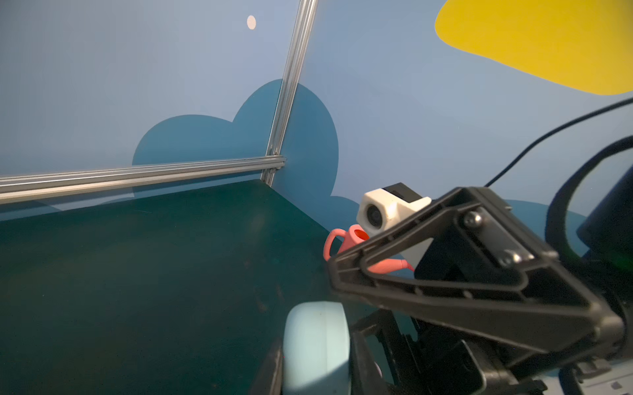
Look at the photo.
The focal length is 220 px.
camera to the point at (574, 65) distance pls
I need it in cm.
36.3 centimetres
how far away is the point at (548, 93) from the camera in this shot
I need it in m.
0.386 metres
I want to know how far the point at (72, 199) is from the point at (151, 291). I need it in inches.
9.7 inches
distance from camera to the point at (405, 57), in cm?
48.3 centimetres
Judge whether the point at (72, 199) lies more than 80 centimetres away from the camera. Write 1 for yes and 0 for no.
0
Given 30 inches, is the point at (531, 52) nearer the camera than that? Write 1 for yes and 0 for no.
1
